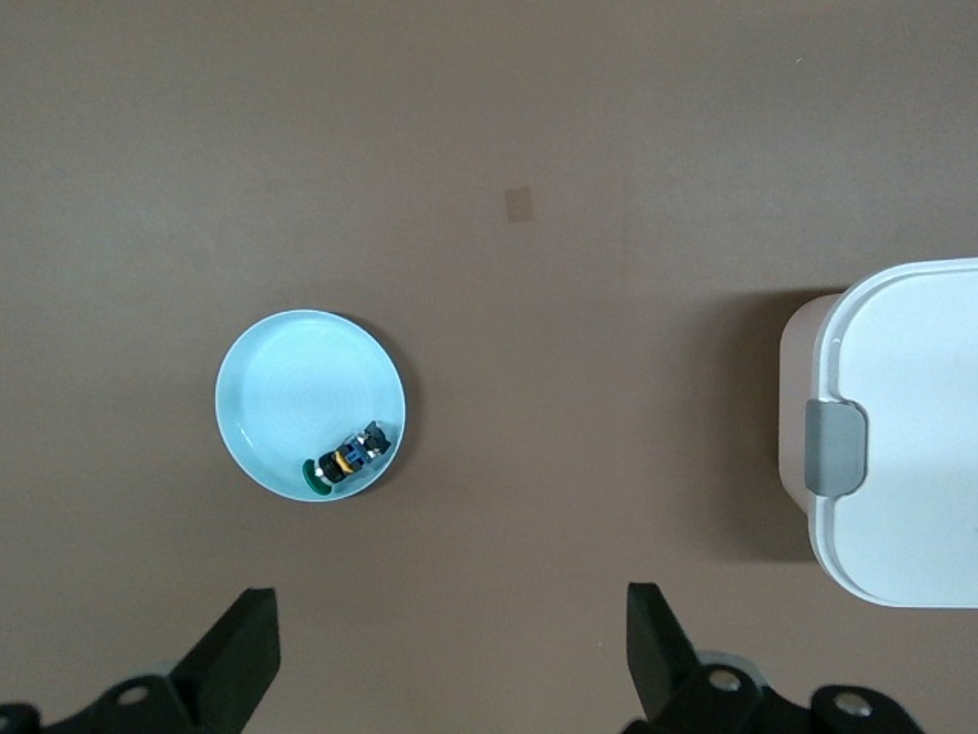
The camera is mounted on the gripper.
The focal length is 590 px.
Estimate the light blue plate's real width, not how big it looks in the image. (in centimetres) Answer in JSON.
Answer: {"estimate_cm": 18.5}
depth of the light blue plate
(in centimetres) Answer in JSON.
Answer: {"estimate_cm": 56.8}
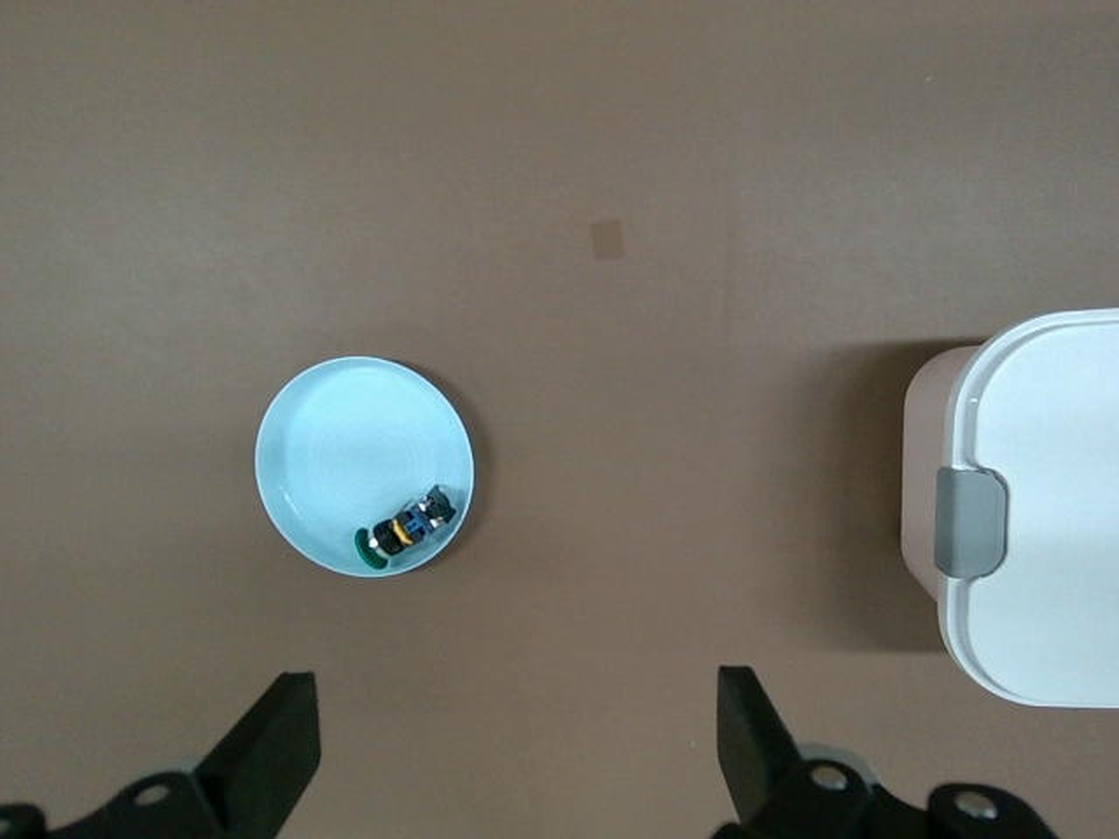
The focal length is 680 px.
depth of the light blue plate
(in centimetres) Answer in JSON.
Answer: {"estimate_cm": 57.0}
